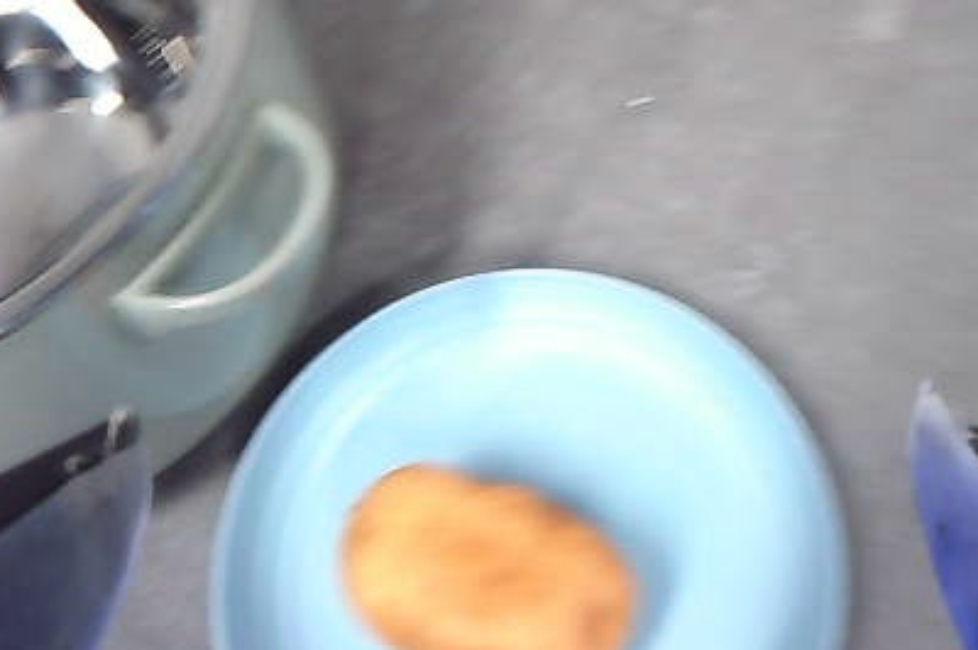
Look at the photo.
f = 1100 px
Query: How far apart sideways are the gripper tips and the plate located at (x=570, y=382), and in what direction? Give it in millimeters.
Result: Approximately 13mm right.
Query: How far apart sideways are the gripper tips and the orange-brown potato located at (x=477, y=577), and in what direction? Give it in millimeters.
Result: Approximately 17mm left.
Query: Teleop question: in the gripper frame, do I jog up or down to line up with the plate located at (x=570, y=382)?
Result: You'd move down.
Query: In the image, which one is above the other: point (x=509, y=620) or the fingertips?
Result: The fingertips appear above point (x=509, y=620) in the image.
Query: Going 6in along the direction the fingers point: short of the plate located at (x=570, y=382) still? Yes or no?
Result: Yes
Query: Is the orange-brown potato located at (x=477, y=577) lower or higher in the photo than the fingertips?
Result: The orange-brown potato located at (x=477, y=577) is lower in the photo.
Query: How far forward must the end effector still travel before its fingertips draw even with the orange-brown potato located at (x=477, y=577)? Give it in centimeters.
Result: 14cm.
